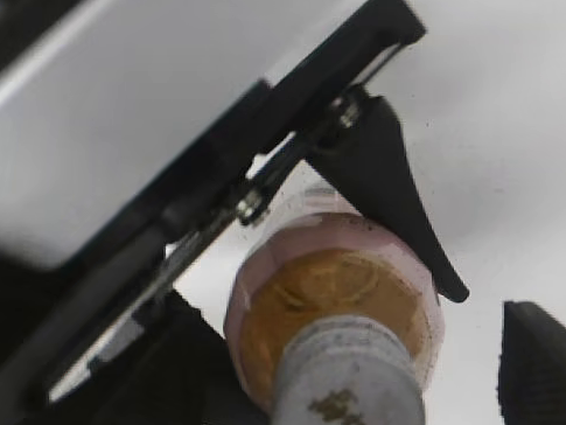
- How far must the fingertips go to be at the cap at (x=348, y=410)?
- About 1.9 centimetres.
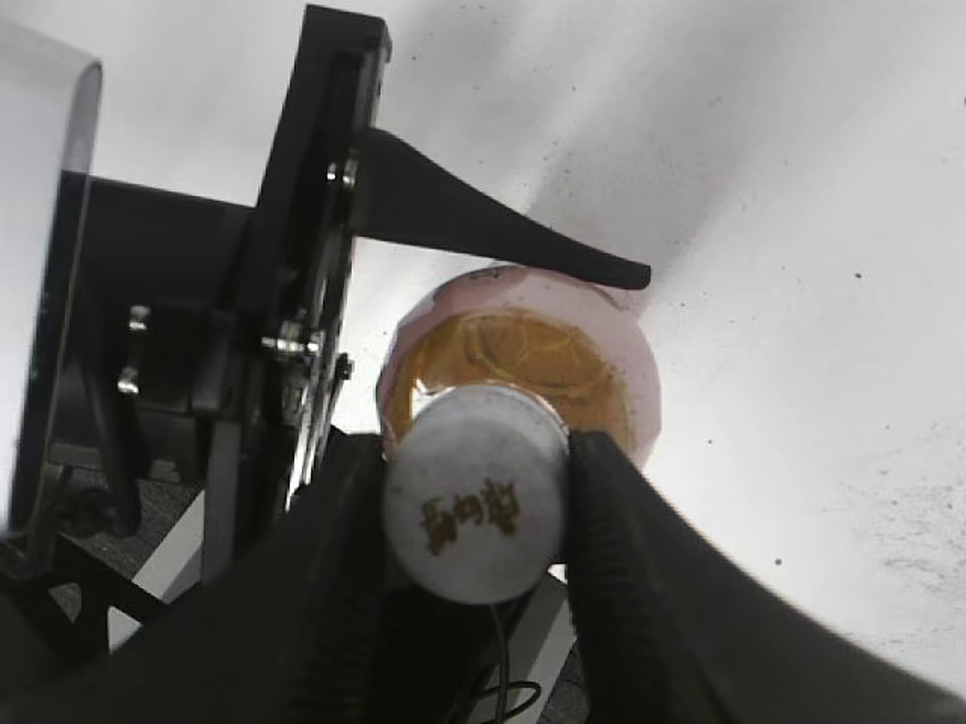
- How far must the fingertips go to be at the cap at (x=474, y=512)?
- About 1.5 centimetres.
